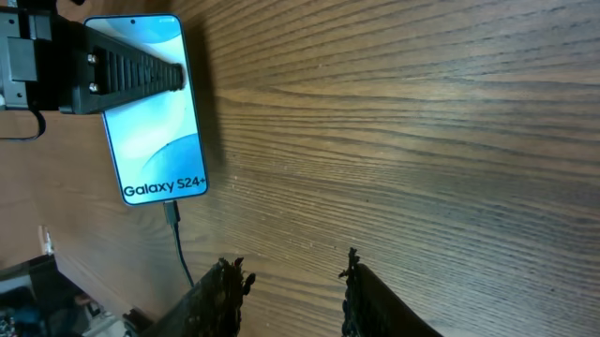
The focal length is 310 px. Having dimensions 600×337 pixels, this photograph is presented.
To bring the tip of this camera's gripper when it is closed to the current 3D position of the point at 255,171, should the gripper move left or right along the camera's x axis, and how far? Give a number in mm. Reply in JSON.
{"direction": "left", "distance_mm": 38}

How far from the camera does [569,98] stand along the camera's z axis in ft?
0.481

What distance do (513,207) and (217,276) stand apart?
170mm

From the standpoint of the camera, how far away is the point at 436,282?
0.206 m

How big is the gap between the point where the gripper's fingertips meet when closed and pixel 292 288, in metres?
0.211

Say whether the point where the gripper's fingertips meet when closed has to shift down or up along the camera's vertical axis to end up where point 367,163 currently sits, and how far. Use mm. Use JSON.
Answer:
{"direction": "up", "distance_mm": 37}

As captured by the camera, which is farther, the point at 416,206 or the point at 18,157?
the point at 18,157

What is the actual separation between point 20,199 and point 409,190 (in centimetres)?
91.9

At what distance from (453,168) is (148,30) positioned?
24.8 cm

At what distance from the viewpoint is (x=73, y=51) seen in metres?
0.215

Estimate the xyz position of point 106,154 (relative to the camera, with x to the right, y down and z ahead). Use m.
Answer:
(-0.289, -0.018, 0.457)

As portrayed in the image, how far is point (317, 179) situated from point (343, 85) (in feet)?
0.247

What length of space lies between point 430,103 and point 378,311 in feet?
0.495

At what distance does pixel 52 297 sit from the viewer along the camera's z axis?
2345 mm

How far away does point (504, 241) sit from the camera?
6.95 inches

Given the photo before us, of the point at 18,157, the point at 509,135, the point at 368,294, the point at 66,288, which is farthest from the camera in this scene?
the point at 66,288

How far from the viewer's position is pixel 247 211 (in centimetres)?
30.0

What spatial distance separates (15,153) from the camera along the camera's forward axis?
2.403 ft

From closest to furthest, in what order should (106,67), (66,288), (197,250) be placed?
(106,67)
(197,250)
(66,288)

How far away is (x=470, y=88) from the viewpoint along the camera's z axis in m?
0.170

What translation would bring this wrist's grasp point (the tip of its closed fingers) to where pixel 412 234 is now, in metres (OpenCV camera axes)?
(0.079, 0.012, 0.114)

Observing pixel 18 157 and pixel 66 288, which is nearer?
pixel 18 157

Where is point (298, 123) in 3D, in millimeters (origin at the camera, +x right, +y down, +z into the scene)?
(1, -35, 241)

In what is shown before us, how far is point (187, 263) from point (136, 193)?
0.528 ft

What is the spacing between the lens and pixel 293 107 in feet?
0.791

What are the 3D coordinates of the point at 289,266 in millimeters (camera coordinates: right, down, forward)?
(-8, 93, 285)
